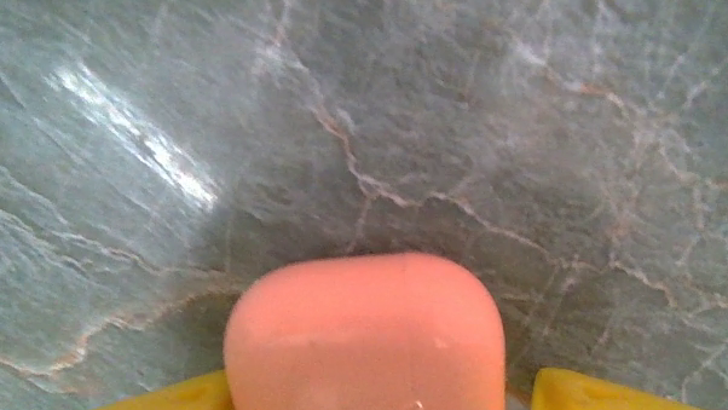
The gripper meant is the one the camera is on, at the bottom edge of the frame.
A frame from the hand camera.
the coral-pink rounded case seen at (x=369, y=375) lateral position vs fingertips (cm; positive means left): 0.4
